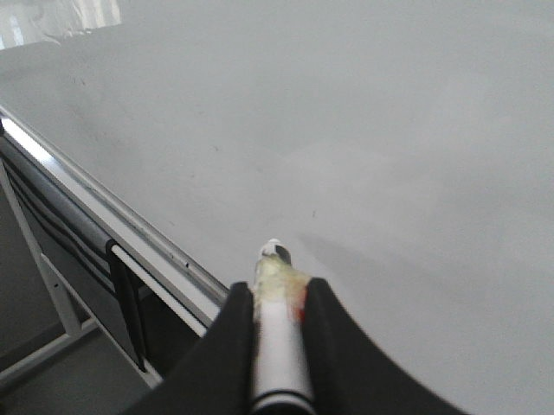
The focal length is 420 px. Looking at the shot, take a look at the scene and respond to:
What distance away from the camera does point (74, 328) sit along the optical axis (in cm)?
119.2

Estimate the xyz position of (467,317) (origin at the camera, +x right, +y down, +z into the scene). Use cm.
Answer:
(8.0, 5.1, 18.2)

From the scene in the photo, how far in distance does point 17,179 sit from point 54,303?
1.634 ft

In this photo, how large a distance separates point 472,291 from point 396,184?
2.10 inches

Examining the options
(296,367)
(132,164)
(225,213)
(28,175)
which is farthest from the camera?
(28,175)

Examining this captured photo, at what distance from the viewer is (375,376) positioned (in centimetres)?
6.9

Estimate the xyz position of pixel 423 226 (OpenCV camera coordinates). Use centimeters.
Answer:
(6.0, 1.2, 17.9)

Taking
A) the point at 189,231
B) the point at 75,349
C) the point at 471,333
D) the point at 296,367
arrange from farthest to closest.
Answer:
the point at 75,349 > the point at 189,231 > the point at 471,333 > the point at 296,367

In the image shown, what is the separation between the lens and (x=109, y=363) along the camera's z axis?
3.960 ft

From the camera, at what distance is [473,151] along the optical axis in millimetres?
151

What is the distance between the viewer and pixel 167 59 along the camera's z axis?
26.4 cm

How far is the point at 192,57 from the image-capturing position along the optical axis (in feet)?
0.803

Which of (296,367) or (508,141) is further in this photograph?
(508,141)

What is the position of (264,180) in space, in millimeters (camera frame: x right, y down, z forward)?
(-9, -11, 244)

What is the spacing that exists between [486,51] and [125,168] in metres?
0.325

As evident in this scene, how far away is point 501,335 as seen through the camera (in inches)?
6.84

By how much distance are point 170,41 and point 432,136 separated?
168 millimetres

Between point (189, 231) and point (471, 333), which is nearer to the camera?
point (471, 333)

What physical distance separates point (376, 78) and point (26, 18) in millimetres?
395

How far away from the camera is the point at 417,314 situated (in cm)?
20.2

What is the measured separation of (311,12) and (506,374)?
172 millimetres

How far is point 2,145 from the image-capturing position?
733mm

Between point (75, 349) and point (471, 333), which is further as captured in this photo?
point (75, 349)
